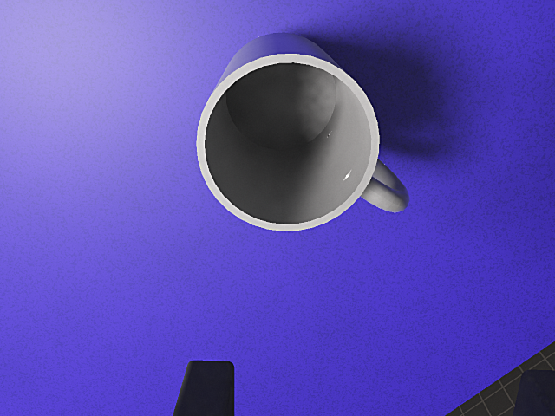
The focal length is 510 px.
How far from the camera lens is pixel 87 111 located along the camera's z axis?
293 millimetres

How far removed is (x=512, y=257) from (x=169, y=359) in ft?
0.80

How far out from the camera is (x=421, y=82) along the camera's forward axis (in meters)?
0.29

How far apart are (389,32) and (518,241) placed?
0.16 meters

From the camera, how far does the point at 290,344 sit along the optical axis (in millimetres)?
358

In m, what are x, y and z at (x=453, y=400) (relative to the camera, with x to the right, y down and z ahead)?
(0.131, 0.144, 0.381)

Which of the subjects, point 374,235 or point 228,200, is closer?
point 228,200

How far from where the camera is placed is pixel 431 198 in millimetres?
318

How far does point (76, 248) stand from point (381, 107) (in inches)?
8.24

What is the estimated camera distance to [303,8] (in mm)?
274

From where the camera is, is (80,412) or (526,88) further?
(80,412)

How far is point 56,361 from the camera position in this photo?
36.0cm

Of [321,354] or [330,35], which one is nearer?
[330,35]

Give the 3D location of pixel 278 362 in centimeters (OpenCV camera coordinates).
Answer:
(0.1, 11.1, 36.4)

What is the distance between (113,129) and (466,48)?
0.675 feet

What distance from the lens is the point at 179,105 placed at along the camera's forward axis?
0.29m

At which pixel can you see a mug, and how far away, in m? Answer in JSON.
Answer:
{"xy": [292, 138], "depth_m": 0.297}

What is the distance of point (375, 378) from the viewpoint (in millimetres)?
371
